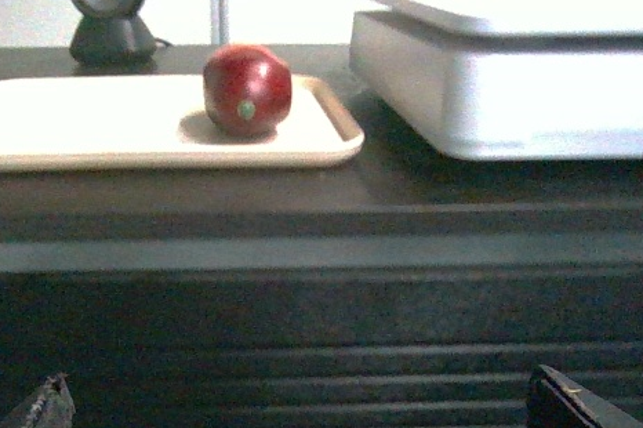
Question: If this photo were rotated 90 degrees counterclockwise, would the black scanner be below or above the red apple?
Answer: Below.

Question: If each object's y is its pixel distance from the top edge of the image, which is farther from zero, the black scanner or the red apple?
Answer: The red apple.

Question: With a dark bar growing down from the image's top, would the red apple stay uncovered longer than the black scanner?
Answer: Yes.

Question: If the photo is flipped horizontally, on which side of the red apple would the black scanner appear: right or left?
Answer: Right.

Question: Splitting the photo down the middle, which half would be wrong to throw away if the scale at pixel column 509, row 87 is needed, right or left?
Answer: Right.

Question: If the goal is to get the scale at pixel column 509, row 87 nearer the photo's vertical midline, should I tap its right or left side?
Answer: Right.

